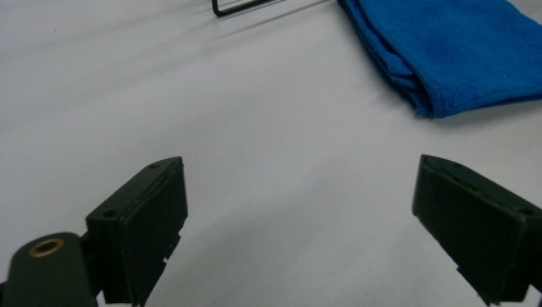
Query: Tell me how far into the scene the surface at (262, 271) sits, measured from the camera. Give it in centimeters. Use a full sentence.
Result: Seen from the camera, the surface at (262, 271) lies at a depth of 11.7 centimeters.
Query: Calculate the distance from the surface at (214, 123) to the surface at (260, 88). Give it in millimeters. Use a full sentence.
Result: The distance of the surface at (214, 123) from the surface at (260, 88) is about 41 millimeters.
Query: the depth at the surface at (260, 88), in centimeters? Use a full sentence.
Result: From where the picture was taken, the surface at (260, 88) is about 18.1 centimeters away.
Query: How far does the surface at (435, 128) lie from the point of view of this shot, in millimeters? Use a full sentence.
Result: The range from the camera to the surface at (435, 128) is 174 millimeters.
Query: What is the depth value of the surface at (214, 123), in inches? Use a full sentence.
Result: The camera sees the surface at (214, 123) at a depth of 6.4 inches.
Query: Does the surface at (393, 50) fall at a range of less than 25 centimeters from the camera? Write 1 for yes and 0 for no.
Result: 1
